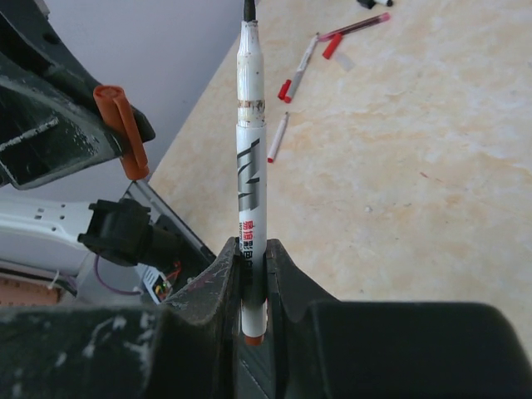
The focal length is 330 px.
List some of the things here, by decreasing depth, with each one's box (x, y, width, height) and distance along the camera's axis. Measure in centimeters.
- red pen cap: [278, 80, 13, 21]; 52.6 cm
- red pen cap: [323, 33, 19, 27]; 49.4 cm
- pink transparent pen: [318, 12, 73, 30]; 45.2 cm

